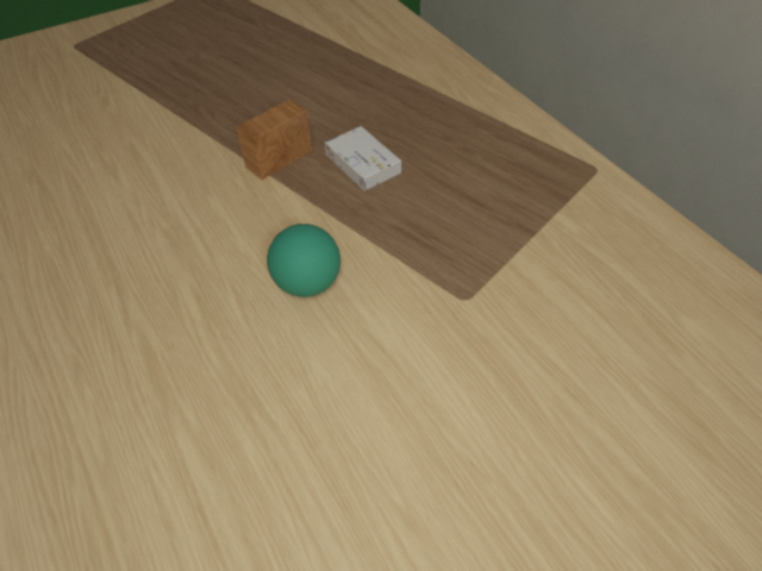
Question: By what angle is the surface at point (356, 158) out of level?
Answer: Around 0 degrees.

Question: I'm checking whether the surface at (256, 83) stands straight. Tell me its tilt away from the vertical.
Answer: Around 90 degrees.

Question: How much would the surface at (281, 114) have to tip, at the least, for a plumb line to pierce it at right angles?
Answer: Around 1 degree.

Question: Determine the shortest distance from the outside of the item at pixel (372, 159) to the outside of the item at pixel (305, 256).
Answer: Around 11 cm.

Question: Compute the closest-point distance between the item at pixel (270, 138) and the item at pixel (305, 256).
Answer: Around 13 cm.

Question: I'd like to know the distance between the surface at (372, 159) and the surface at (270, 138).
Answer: Around 11 cm.

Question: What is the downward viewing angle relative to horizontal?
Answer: Around 51 degrees.

